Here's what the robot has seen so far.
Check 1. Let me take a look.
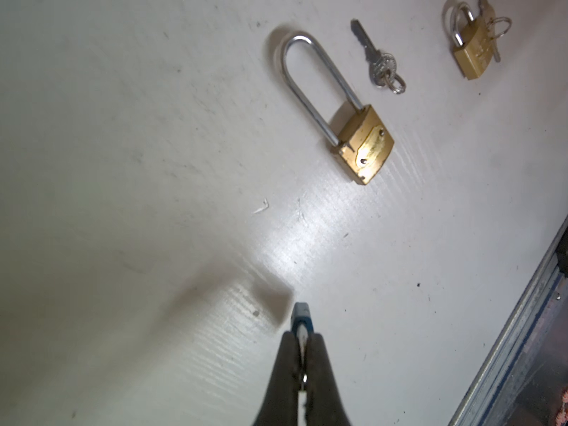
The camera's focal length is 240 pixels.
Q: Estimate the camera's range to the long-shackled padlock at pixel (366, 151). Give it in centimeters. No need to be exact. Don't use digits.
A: Twelve centimetres
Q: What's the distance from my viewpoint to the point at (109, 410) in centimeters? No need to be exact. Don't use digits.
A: Eleven centimetres
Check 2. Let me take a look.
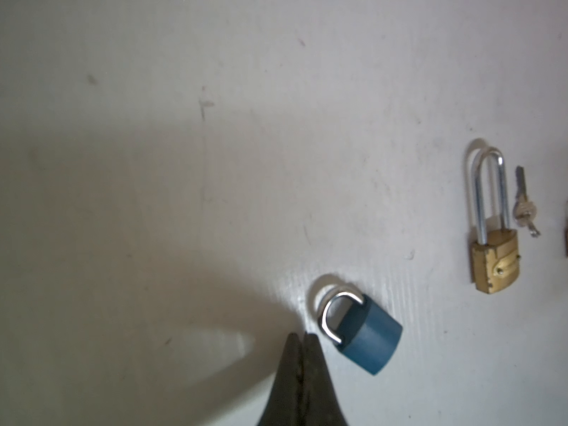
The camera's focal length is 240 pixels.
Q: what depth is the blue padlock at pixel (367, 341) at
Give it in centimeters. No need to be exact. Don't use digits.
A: Ten centimetres
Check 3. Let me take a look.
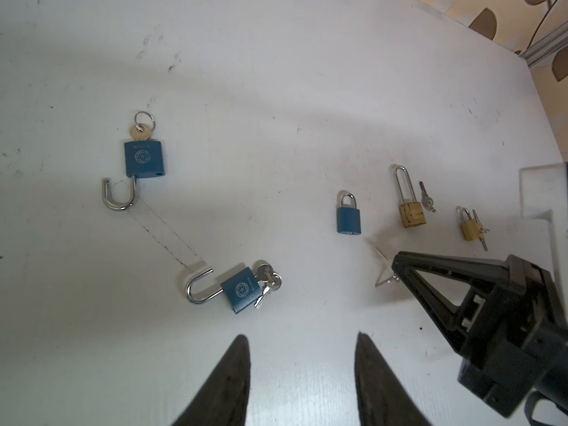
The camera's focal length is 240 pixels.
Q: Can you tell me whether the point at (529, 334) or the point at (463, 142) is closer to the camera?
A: The point at (529, 334)
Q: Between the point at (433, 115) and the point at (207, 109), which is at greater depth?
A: The point at (433, 115)
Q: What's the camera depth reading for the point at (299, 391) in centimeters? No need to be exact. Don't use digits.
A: Nineteen centimetres
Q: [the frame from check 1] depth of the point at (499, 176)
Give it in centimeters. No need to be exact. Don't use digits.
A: Twenty centimetres
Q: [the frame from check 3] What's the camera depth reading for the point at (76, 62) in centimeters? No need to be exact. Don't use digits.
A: Twenty centimetres
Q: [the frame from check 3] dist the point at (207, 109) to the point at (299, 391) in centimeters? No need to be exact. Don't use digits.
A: Twenty-four centimetres
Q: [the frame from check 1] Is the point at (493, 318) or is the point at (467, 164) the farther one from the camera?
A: The point at (493, 318)
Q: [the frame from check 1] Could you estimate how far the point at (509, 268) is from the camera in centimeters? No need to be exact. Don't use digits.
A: Twenty-four centimetres
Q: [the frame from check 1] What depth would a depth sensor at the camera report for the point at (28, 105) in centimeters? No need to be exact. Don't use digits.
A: Eight centimetres
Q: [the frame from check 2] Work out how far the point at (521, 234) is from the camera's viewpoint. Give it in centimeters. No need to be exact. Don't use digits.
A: Fourteen centimetres
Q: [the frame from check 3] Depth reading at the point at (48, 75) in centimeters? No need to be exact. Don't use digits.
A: Nineteen centimetres
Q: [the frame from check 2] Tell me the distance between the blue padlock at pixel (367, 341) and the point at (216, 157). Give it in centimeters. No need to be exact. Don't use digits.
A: Nine centimetres
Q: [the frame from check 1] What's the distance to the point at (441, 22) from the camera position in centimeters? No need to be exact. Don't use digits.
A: Fourteen centimetres
